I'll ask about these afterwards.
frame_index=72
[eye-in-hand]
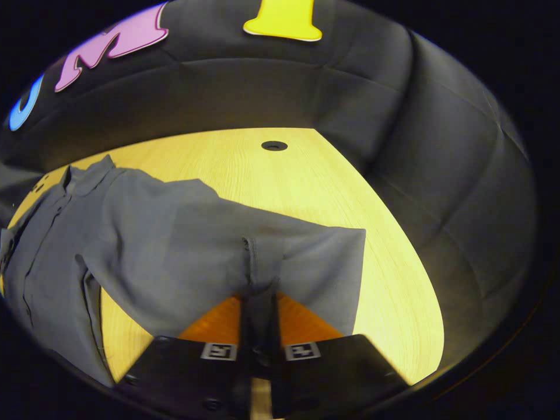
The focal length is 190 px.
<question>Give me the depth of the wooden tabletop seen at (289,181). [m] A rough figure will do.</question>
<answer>Approx. 0.26 metres.</answer>
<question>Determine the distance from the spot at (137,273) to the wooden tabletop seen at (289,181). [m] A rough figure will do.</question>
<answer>Approx. 0.22 metres.</answer>
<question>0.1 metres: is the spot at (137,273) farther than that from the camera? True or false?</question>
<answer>True.</answer>
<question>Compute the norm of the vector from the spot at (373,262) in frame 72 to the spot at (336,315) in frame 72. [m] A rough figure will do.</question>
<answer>Approx. 0.07 metres.</answer>
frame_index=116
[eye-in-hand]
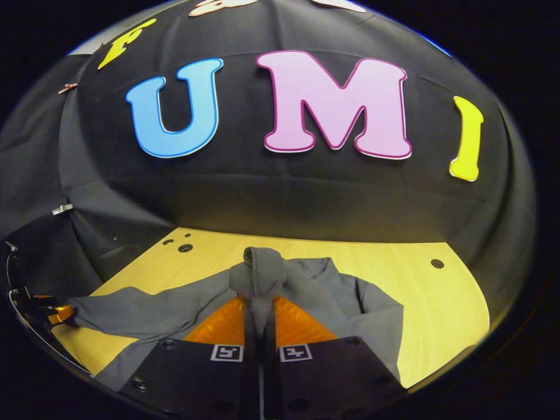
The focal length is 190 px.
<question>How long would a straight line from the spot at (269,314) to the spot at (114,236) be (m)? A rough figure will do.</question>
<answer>Approx. 0.80 metres.</answer>
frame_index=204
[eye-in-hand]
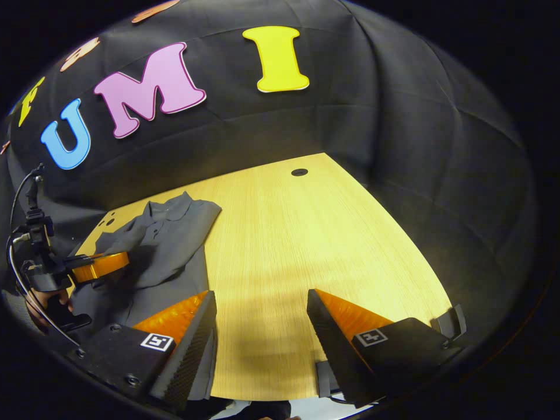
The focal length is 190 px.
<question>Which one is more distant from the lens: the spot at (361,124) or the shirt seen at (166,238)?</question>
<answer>The spot at (361,124).</answer>
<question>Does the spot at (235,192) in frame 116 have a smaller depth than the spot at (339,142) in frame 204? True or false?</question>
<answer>True.</answer>
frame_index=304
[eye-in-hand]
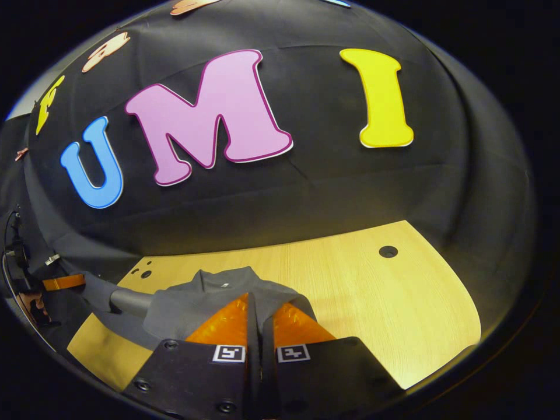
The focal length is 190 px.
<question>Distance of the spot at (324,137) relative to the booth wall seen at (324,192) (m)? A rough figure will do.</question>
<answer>Approx. 0.16 metres.</answer>
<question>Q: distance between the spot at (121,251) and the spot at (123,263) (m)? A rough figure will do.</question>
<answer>Approx. 0.09 metres.</answer>
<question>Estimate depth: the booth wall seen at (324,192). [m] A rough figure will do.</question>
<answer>Approx. 0.47 metres.</answer>
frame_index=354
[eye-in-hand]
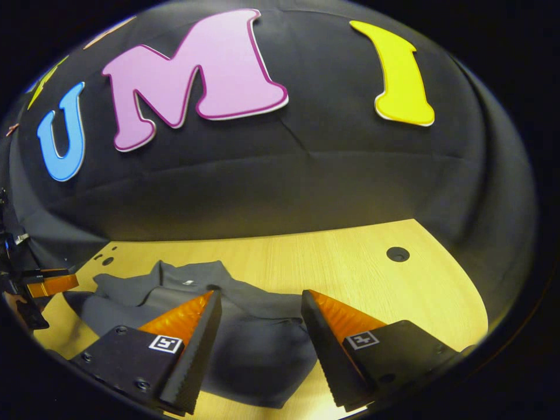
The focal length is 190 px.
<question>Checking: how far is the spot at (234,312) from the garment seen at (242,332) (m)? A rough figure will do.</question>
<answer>Approx. 0.04 metres.</answer>
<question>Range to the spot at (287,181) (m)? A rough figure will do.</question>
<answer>Approx. 0.36 metres.</answer>
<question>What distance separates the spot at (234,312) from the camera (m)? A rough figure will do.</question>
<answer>Approx. 0.25 metres.</answer>
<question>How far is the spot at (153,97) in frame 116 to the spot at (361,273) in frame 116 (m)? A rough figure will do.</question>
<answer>Approx. 0.78 metres.</answer>
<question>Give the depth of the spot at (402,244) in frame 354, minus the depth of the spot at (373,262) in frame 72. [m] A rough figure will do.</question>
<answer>0.19 metres.</answer>
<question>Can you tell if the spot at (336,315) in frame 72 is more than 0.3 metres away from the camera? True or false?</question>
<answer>False.</answer>
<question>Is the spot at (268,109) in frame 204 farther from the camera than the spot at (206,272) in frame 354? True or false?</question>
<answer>True.</answer>
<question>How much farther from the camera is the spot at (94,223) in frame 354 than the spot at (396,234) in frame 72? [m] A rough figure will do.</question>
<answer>0.22 metres.</answer>
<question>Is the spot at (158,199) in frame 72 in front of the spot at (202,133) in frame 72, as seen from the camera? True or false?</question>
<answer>True.</answer>
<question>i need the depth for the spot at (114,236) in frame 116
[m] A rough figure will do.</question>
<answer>Approx. 0.55 metres.</answer>
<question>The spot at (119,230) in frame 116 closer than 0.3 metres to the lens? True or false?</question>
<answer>False.</answer>
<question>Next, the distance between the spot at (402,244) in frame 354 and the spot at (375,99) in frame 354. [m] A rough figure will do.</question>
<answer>Approx. 0.34 metres.</answer>
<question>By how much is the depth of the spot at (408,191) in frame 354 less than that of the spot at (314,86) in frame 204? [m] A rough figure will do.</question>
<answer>0.09 metres.</answer>
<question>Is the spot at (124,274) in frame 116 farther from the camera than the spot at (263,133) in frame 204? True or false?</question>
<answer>False.</answer>
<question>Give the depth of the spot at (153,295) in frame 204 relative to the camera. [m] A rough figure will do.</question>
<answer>Approx. 0.26 metres.</answer>
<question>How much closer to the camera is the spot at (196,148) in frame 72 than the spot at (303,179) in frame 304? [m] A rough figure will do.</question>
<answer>0.10 metres.</answer>
